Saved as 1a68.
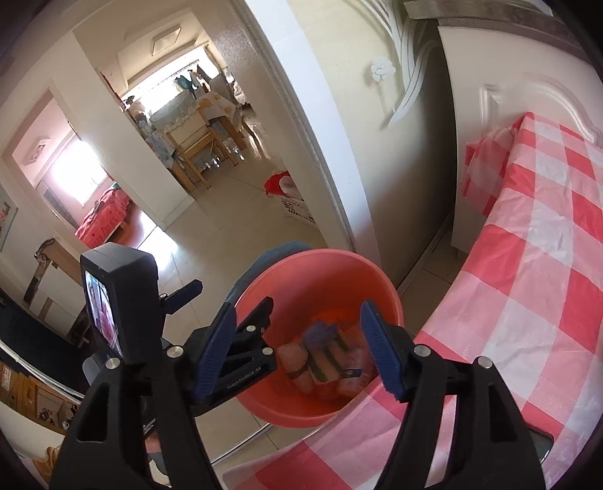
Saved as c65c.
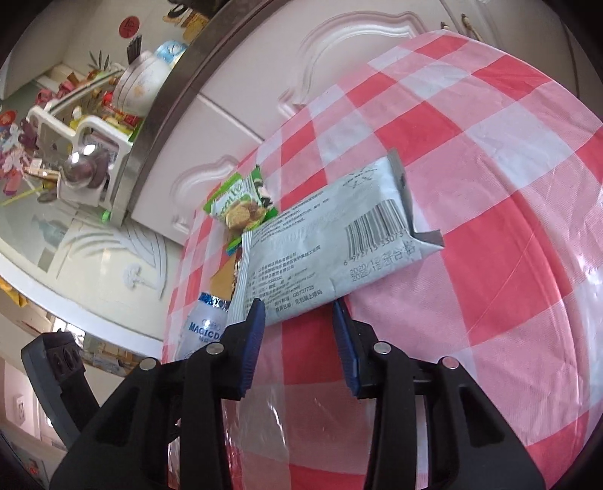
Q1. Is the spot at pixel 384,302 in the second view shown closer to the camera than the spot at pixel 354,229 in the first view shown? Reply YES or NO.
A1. YES

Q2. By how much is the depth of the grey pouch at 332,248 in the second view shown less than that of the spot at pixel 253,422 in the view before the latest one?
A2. 20.4 inches

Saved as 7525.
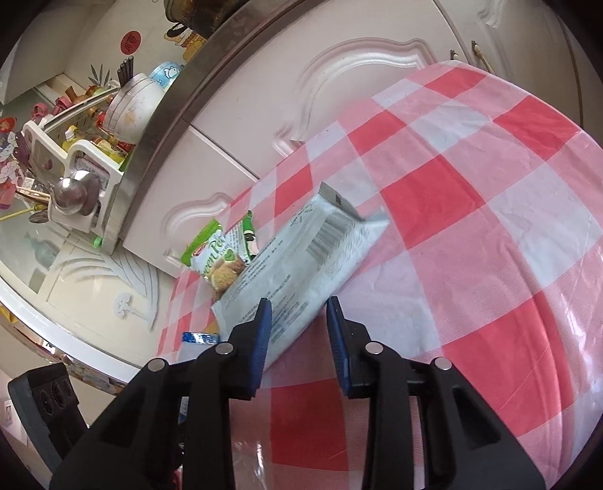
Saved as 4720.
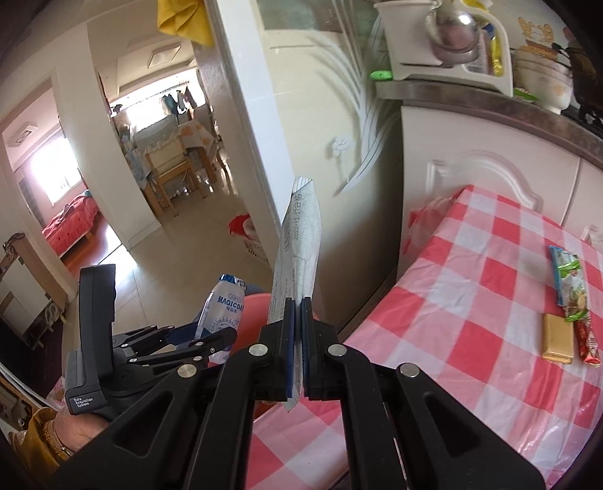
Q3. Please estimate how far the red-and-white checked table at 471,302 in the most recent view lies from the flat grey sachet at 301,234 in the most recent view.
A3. 8.8 inches

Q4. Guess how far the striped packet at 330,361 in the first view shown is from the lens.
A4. 13.1 inches

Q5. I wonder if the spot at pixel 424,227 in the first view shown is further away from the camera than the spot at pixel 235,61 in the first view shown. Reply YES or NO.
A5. YES

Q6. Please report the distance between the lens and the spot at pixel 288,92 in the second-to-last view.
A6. 10.4 inches

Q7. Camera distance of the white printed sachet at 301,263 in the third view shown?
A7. 5.5 inches

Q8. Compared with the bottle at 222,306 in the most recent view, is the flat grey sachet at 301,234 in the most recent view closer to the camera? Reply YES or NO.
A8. YES

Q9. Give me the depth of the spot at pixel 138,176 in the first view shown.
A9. 63.0 inches

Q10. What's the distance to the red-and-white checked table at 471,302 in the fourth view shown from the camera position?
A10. 8.1 inches

